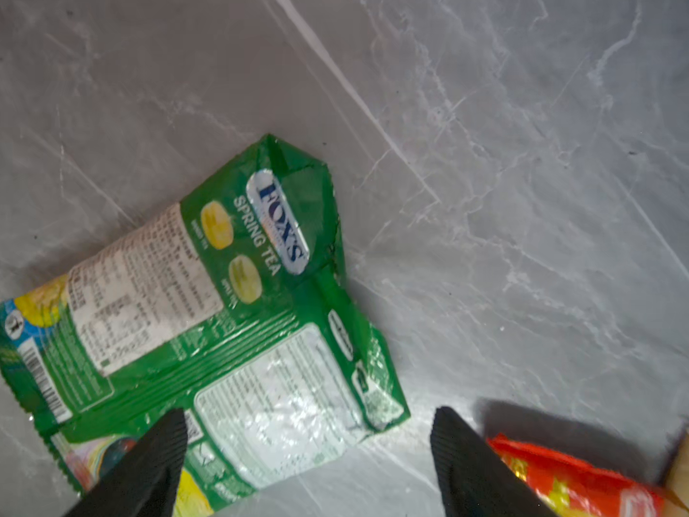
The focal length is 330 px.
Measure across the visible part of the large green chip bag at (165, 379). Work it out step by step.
Physical size ≈ 15.5 cm
Endpoints: (50, 450), (344, 272)
Apparent size = sqrt((344 - 50)^2 + (450 - 272)^2) = 344 px
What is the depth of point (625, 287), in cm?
15.1
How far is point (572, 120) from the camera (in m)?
0.145
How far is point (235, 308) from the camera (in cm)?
13.4
